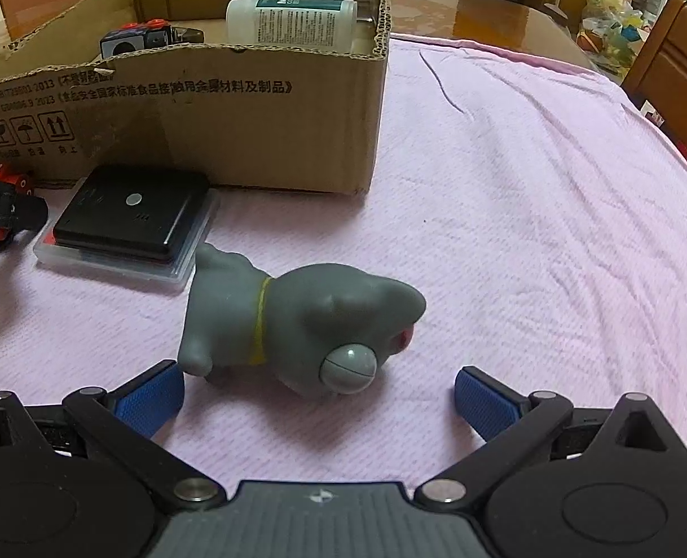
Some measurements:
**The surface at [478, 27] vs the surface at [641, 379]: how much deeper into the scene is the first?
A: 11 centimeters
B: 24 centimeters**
B

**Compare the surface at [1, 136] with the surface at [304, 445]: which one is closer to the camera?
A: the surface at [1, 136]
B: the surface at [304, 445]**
B

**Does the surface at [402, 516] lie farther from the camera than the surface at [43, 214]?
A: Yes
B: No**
B

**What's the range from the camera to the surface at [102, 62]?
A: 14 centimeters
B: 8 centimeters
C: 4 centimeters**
A

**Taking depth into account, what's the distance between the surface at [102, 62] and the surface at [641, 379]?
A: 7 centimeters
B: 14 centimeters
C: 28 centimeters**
C

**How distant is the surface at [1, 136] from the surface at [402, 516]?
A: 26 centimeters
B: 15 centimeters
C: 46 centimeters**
A

